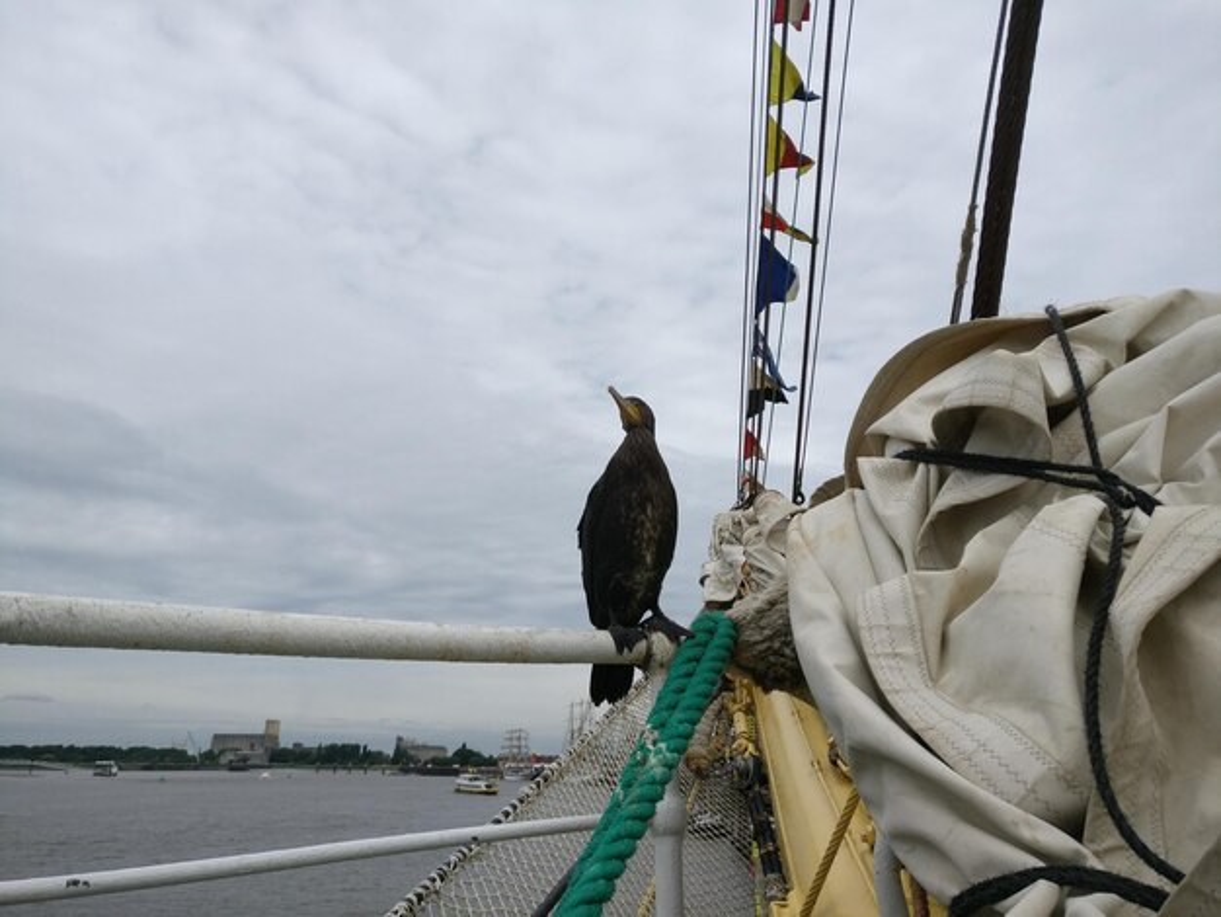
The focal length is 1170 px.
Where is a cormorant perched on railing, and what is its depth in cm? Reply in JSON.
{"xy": [629, 543], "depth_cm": 274.1}
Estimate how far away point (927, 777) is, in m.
1.297
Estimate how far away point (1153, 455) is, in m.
1.477
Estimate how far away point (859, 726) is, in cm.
135.6
